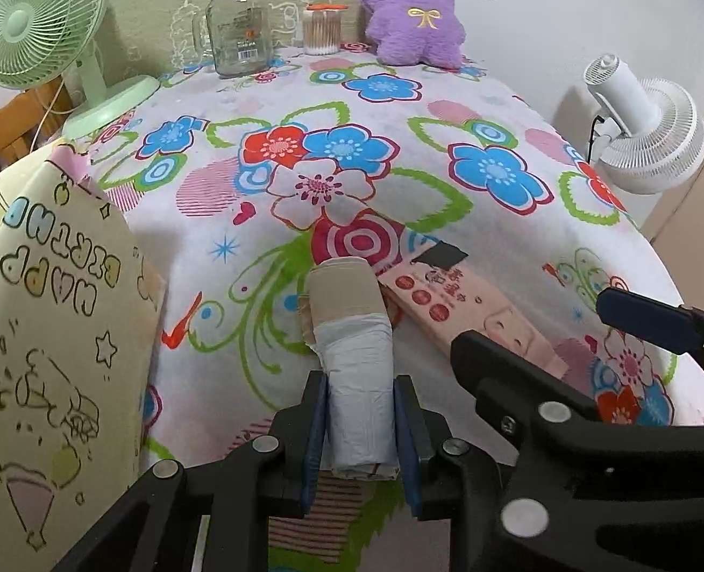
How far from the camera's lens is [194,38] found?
0.381 m

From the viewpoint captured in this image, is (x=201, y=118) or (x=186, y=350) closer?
(x=186, y=350)

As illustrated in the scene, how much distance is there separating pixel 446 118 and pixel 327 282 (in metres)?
0.214

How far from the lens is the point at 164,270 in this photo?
0.162 meters

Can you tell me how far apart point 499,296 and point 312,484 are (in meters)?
0.114

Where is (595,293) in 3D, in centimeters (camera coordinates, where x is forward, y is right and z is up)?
(15.3, 13.9, -0.3)

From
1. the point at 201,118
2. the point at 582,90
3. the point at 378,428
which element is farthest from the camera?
the point at 582,90

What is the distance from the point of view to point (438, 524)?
94 millimetres

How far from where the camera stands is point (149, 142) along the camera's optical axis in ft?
0.836

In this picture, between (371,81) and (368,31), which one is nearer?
(371,81)

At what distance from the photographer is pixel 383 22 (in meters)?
0.326

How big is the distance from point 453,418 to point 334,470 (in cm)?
5.1

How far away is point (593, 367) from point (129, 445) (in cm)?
20.9

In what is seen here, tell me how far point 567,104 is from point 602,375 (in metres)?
0.712

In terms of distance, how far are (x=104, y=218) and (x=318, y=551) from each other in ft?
0.477

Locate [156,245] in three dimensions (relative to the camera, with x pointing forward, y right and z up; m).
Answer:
(0.173, -0.117, 0.025)

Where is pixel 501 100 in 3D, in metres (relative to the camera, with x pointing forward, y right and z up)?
(0.305, 0.168, 0.212)

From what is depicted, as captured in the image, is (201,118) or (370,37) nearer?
(201,118)

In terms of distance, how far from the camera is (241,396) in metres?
0.124

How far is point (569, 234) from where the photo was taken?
0.179 meters

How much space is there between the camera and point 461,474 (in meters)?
0.063

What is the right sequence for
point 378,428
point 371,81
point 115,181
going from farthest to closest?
point 371,81 > point 115,181 > point 378,428

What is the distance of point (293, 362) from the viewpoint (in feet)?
0.437
